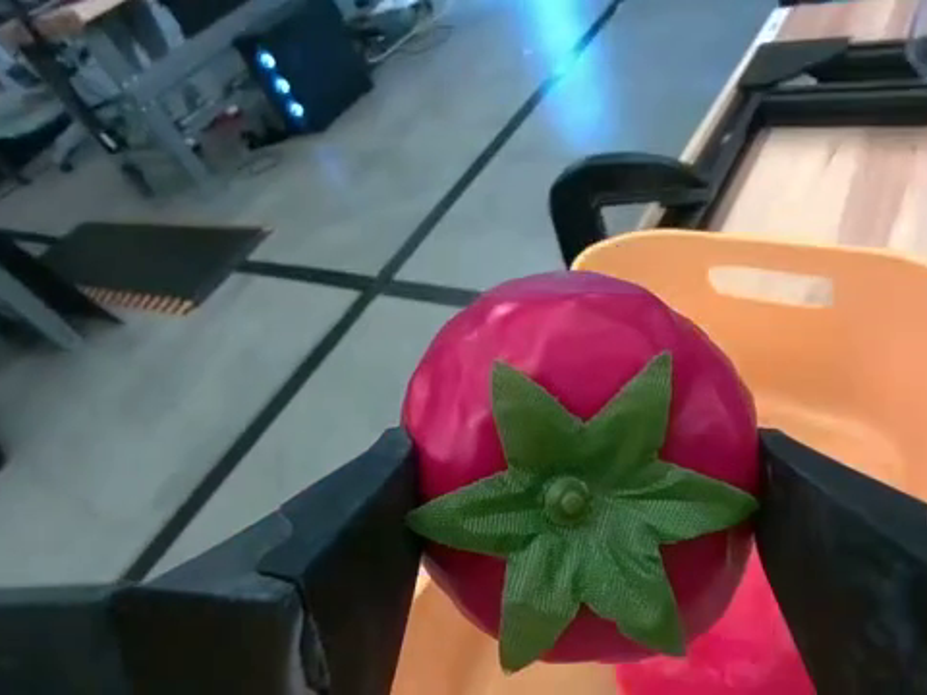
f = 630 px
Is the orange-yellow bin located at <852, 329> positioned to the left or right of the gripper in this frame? Right
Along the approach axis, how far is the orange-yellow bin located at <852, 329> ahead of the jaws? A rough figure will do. 12 centimeters
